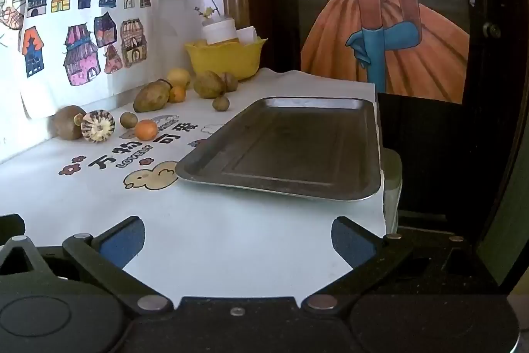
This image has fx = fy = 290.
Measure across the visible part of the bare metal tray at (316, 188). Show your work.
Physical size ≈ 21.4 cm
Edges: (201, 143), (379, 151)
Apparent size = √((379 − 201)² + (151 − 143)²) = 178 px
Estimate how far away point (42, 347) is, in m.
0.04
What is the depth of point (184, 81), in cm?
66.7
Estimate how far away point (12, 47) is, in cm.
33.4
